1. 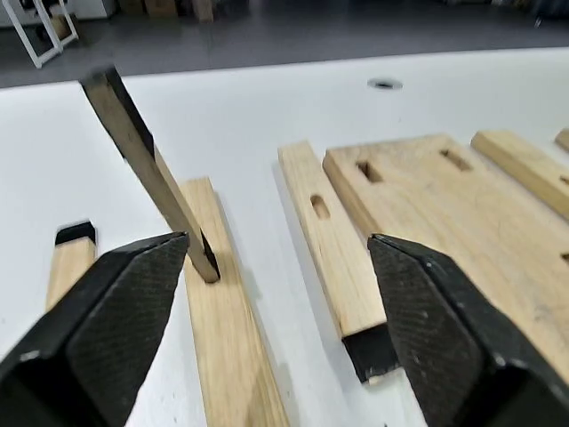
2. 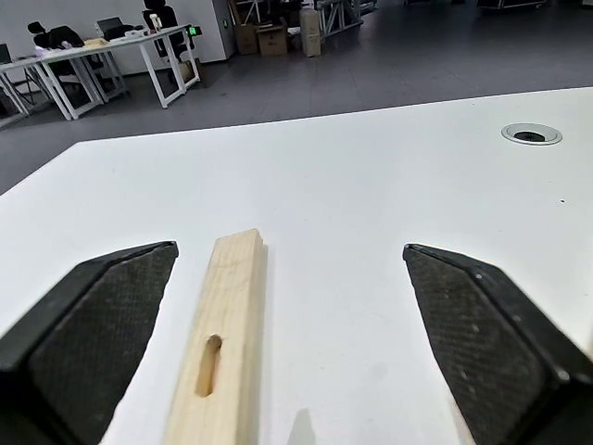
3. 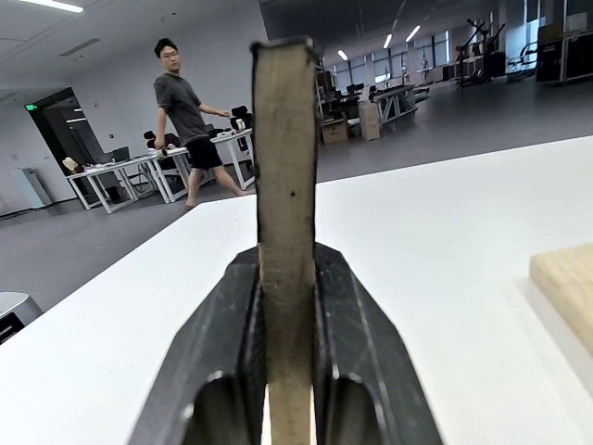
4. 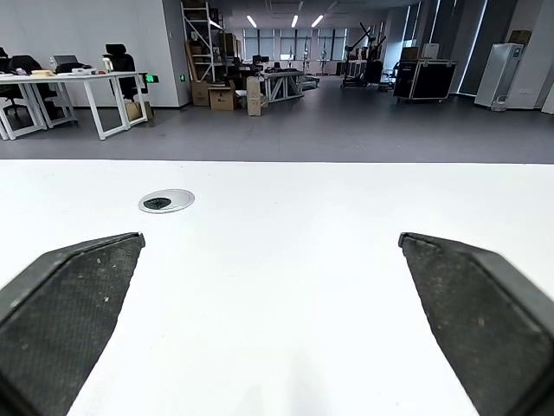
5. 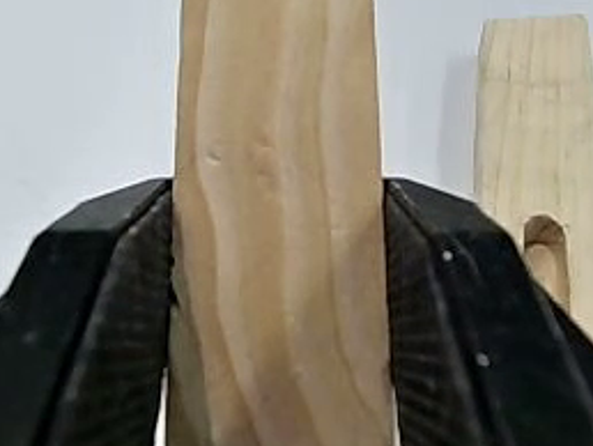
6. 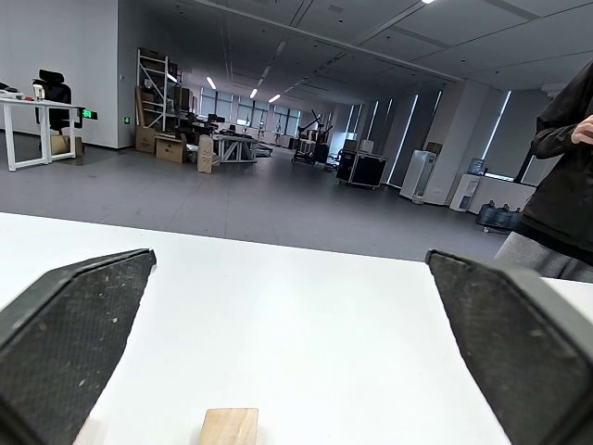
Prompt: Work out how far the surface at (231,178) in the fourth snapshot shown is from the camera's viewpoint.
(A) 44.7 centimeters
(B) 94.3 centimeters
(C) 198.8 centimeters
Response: (A)

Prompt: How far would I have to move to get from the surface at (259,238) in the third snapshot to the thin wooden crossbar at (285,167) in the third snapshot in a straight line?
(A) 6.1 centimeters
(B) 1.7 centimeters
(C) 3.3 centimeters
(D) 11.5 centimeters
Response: (B)

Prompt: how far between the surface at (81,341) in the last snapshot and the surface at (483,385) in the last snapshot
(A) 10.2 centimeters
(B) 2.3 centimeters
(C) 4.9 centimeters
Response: (A)

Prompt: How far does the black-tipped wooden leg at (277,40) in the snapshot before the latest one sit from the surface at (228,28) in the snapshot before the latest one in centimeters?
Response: 0.7 centimeters.

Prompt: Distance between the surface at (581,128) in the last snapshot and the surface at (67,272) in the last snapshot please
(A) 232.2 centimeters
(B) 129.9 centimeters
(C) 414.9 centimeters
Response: (B)

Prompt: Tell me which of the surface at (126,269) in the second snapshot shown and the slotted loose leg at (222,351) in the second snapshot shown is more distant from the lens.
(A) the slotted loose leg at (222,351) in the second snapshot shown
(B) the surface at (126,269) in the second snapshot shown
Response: (A)

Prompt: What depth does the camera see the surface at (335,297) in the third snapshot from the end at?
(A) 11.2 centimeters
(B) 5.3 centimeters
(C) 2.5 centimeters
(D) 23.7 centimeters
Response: (D)

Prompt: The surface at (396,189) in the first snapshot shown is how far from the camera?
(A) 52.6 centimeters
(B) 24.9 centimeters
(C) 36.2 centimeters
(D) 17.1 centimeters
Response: (B)

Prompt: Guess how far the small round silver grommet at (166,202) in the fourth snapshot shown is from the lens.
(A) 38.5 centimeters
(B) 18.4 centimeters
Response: (A)

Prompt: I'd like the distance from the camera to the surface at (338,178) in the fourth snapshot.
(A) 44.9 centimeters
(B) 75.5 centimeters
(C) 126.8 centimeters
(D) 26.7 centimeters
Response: (A)

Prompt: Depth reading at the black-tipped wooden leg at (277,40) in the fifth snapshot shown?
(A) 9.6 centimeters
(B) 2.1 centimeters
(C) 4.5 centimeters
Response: (A)

